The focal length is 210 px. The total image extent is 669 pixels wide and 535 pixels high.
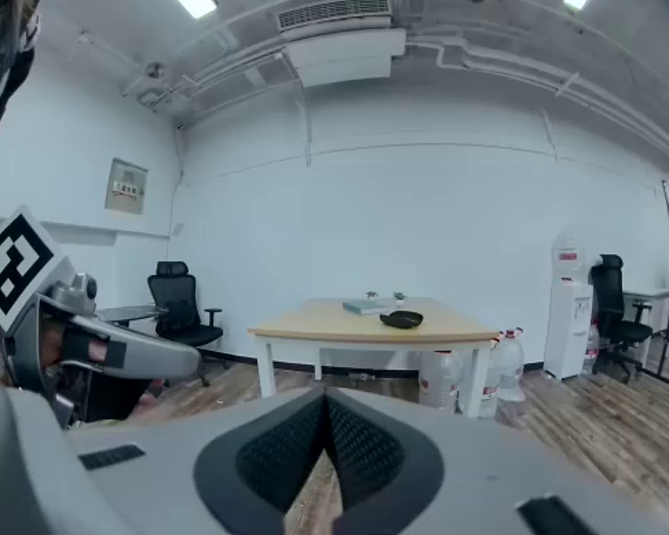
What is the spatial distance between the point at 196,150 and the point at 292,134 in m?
1.434

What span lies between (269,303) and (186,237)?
1434 millimetres

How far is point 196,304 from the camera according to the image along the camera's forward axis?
2.000 m

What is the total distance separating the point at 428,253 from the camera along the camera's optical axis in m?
1.745

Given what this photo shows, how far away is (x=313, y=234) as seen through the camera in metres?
1.932

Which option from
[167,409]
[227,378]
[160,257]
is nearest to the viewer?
[167,409]

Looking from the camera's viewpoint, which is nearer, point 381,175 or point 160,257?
point 381,175

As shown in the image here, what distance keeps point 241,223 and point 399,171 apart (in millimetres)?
1684

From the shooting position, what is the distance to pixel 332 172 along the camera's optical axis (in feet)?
6.327

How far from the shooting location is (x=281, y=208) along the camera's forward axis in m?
2.002

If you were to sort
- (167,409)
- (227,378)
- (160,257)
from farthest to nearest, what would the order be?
(160,257) > (227,378) > (167,409)

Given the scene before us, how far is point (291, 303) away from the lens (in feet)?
6.381

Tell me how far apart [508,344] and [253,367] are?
2302 millimetres

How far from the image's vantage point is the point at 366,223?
1.850 metres

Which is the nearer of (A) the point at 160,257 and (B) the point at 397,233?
(B) the point at 397,233

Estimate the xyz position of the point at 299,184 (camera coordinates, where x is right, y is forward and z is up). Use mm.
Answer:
(-344, 1981, 830)

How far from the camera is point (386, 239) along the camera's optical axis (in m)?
1.814

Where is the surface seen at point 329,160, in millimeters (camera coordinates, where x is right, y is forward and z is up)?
(-40, 1939, 1069)

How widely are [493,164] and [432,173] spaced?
665 millimetres

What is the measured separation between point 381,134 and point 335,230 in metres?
1.095

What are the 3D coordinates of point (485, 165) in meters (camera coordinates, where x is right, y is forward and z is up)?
(1.463, 1.675, 0.999)

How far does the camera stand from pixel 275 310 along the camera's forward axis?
1971 mm
